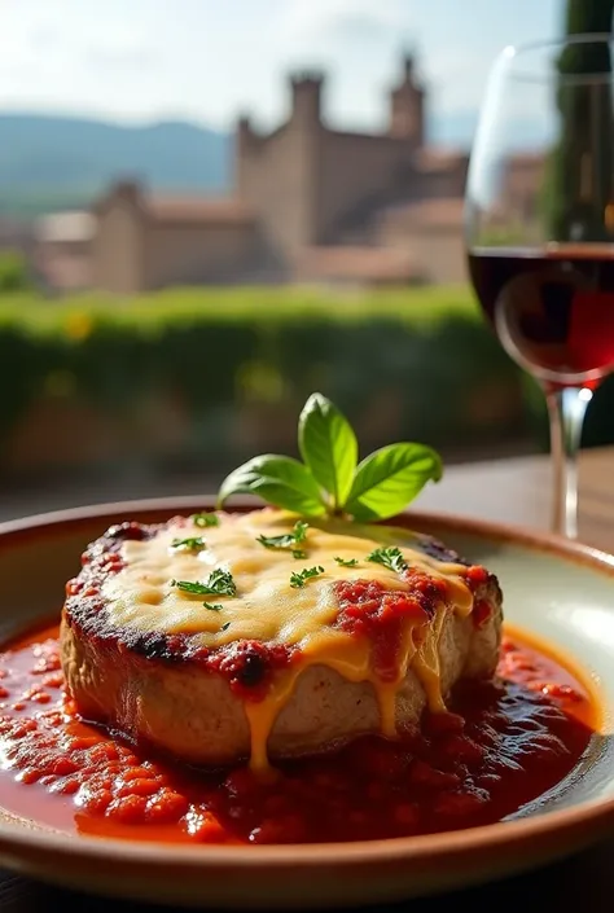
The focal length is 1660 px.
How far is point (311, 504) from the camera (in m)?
0.581
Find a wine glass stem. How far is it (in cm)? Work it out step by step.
Pixel: (566, 453)
Opposite edges: (564, 535), (568, 387)
Apparent size = sqrt((568 - 564)^2 + (535 - 387)^2) = 148 px
Real size ≈ 5.9 cm
Distance = focal length * real size / apparent size = 1660 * 5.9 / 148 = 66.2 cm
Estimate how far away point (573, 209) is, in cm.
67.0
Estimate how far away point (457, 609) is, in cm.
53.0
